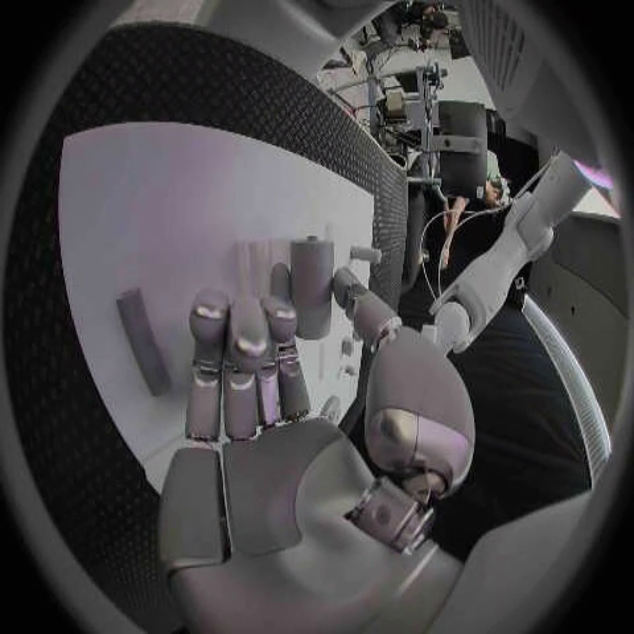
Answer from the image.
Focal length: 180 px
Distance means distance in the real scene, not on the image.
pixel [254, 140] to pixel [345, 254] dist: 17 cm.
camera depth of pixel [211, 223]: 10 cm.
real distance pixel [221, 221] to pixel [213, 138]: 5 cm.
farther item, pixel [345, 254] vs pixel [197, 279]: Pixel [345, 254].
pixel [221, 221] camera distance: 11 cm.
